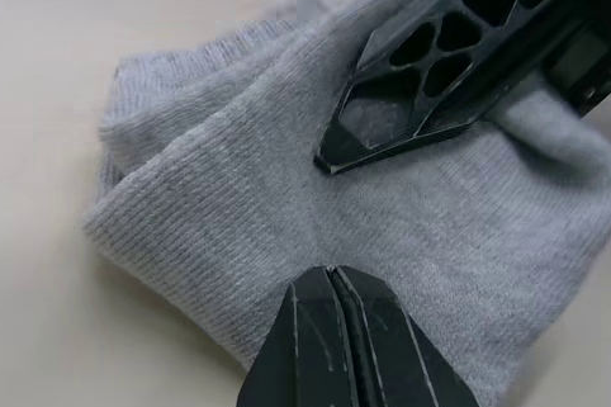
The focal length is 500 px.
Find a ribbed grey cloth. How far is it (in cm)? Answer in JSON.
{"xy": [483, 225], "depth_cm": 11.0}
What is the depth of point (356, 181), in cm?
11.0
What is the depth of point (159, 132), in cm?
9.7
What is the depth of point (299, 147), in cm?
10.4
